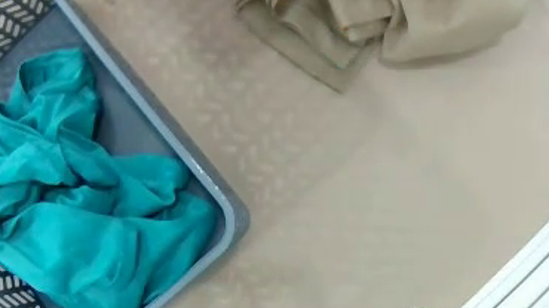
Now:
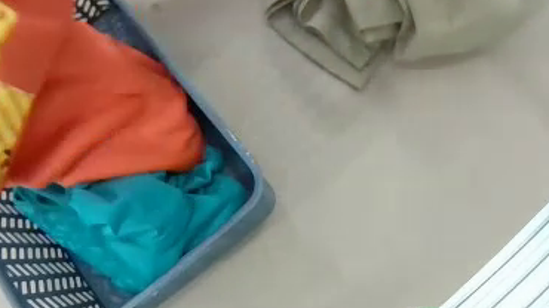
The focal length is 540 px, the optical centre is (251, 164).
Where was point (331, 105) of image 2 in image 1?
[310, 111]
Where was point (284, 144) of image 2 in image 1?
[257, 156]
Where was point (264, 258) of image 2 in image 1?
[239, 283]
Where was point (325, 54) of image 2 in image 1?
[303, 52]
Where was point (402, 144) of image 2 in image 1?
[391, 154]
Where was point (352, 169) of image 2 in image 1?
[335, 184]
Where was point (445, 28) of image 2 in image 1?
[441, 24]
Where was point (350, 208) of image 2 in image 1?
[334, 227]
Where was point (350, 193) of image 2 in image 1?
[333, 210]
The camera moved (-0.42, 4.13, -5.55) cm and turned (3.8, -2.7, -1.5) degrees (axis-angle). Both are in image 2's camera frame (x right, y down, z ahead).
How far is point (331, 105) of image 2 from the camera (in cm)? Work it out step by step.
In image 1: (310, 111)
Lens distortion: small
With the camera's turn undone = (310, 111) rotated by (-3.8, 2.7, 1.5) degrees = (337, 149)
Shift in y = 149 - 105 = 44 px
Pixels from centre = 149 - 164 = -15 px
Depth = (focal length × move down - pixels from centre × move ahead) / shift = (540 × 4.13 - (-15) × (-5.55)) / 44 = (2230.2 - 83.25) / 44 = 2146.95 / 44 = 48.8 cm
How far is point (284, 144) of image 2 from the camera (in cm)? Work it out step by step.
In image 1: (257, 156)
Lens distortion: small
With the camera's turn undone = (257, 156) rotated by (-3.8, 2.7, 1.5) degrees = (282, 192)
Shift in y = 192 - 144 = 48 px
Pixels from centre = 192 - 164 = 28 px
Depth = (focal length × move down - pixels from centre × move ahead) / shift = (540 × 4.13 - 28 × (-5.55)) / 48 = (2230.2 - (-155.4)) / 48 = 2385.6 / 48 = 49.7 cm
